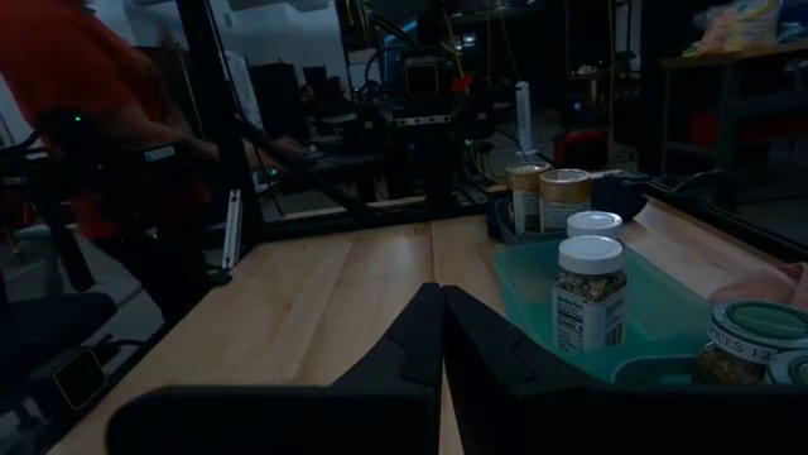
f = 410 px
1. Camera's view: is leftward or rightward the way to push the white-lidded jar at (590, 285) so it ends up touching the green-lidded jar at (759, 329)?
rightward
2. Tap the green-lidded jar at (759, 329) on its side farthest from the lid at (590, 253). Does it scoot left or right as the camera sees it?
left
3. With +z pointing forward from the camera, does the green-lidded jar at (759, 329) have the greater z coordinate compared with the lid?
no
4. Suppose someone insists the green-lidded jar at (759, 329) is not farther from the camera than the lid. Are they right or wrong?
right
